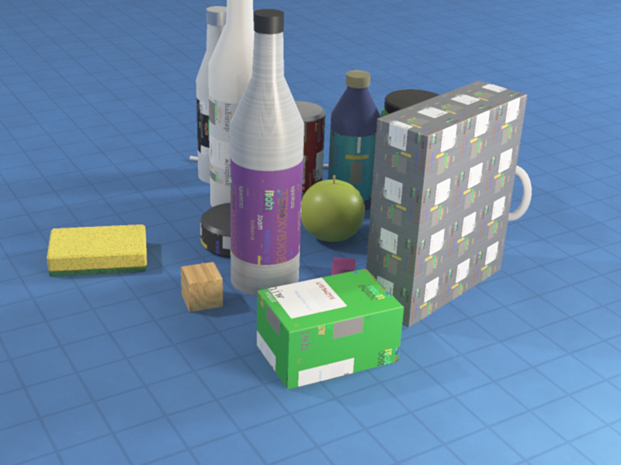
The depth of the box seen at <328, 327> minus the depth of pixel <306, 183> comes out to -340 mm.
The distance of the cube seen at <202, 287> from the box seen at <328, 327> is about 175 mm.
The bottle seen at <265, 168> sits 935 mm from the camera.
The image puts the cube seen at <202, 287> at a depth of 965 mm.
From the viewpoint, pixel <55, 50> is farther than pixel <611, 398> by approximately 881 mm.
